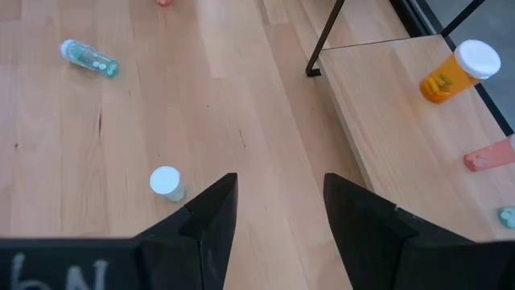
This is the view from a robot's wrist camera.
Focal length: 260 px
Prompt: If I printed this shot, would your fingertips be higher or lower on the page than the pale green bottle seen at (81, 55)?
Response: lower

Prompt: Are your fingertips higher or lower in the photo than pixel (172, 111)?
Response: lower

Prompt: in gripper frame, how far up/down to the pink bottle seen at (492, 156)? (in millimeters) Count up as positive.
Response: -52

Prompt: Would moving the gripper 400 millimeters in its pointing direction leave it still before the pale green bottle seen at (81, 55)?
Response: no

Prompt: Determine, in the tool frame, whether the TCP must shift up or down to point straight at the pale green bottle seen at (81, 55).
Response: up

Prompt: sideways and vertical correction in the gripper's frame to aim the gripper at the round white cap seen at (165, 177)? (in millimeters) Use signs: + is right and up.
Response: (-95, -57)

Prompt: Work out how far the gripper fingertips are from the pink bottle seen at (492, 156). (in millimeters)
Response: 286

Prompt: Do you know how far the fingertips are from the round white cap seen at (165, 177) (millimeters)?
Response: 162

